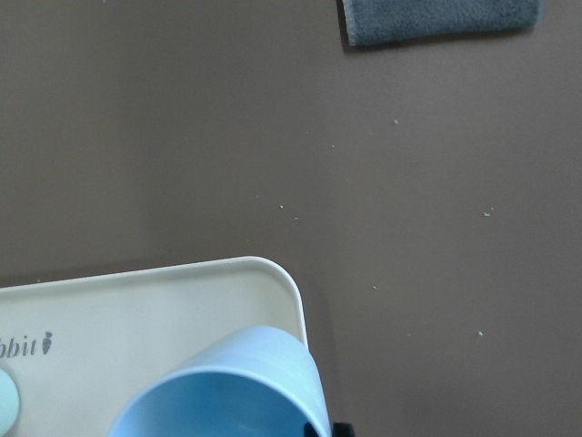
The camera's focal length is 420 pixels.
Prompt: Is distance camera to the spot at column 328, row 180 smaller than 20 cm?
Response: No

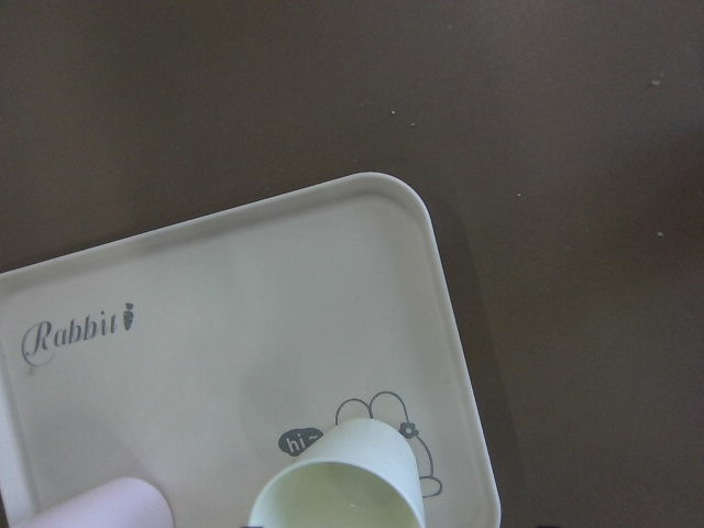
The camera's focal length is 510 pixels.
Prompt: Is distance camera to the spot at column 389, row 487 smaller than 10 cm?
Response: No

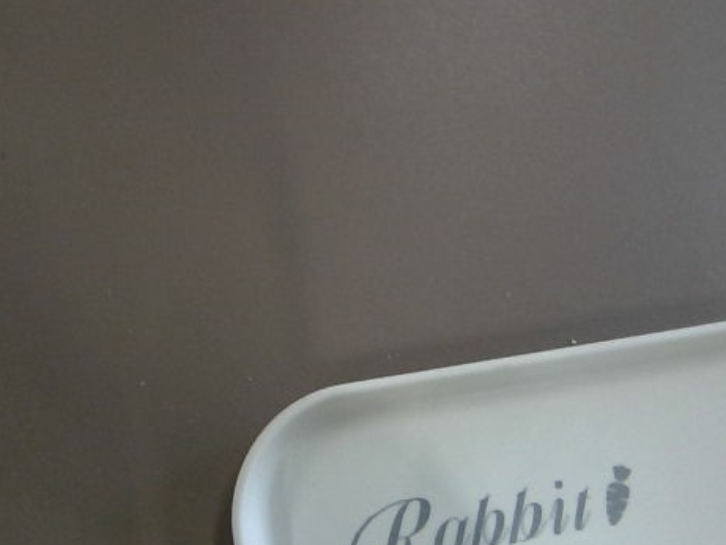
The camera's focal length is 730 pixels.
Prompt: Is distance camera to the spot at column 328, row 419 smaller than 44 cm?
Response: Yes

